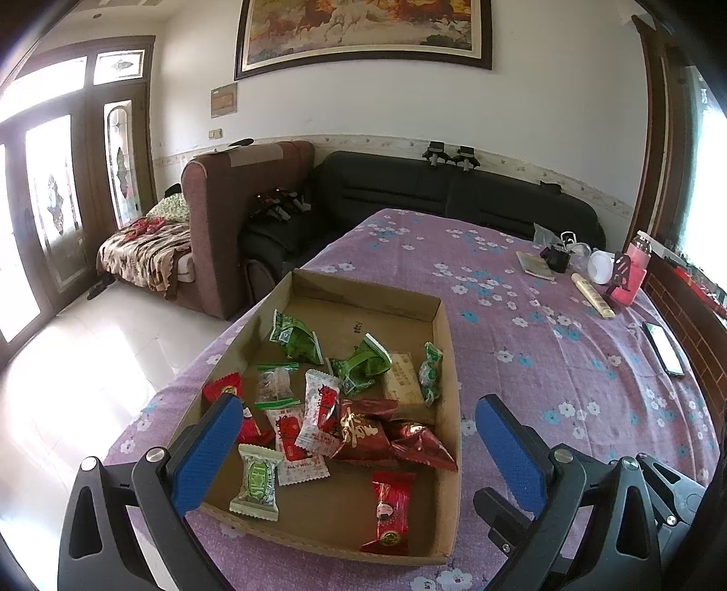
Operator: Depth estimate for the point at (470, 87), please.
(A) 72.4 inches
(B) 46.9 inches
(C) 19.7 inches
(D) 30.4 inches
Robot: B
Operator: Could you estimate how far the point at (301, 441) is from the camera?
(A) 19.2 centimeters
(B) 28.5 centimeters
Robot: A
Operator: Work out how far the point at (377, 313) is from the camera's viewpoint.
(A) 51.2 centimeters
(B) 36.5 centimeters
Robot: B
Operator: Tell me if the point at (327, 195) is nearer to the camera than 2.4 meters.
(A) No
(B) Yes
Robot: B
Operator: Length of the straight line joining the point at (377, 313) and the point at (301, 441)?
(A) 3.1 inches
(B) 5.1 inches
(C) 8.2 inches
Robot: C
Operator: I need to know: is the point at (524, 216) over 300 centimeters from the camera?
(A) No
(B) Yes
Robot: A
